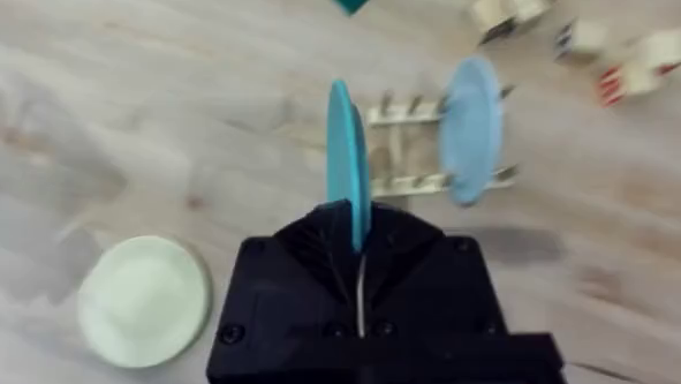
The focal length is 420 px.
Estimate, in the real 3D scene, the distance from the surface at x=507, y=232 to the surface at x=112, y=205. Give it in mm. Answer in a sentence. Taking depth into account, the surface at x=507, y=232 and the surface at x=112, y=205 are 374 millimetres apart.
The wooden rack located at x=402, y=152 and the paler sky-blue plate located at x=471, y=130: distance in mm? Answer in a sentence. As the crow flies, the wooden rack located at x=402, y=152 to the paler sky-blue plate located at x=471, y=130 is 91 millimetres.
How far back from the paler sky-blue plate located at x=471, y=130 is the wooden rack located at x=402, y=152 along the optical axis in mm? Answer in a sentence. Behind the paler sky-blue plate located at x=471, y=130, at a greater camera distance, sits the wooden rack located at x=402, y=152, by 81 millimetres.
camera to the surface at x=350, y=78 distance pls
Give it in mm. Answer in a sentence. Along the camera's viewing axis, the surface at x=350, y=78 is 414 millimetres out.
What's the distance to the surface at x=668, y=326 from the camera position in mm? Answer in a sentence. The depth of the surface at x=668, y=326 is 371 millimetres.
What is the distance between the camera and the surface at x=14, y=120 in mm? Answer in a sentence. As far as I can tell, the surface at x=14, y=120 is 429 millimetres from the camera.
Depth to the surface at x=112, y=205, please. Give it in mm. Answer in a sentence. From the viewpoint of this photo, the surface at x=112, y=205 is 411 millimetres away.
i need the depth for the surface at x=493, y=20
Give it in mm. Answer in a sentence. The distance between the lens and the surface at x=493, y=20 is 379 millimetres.
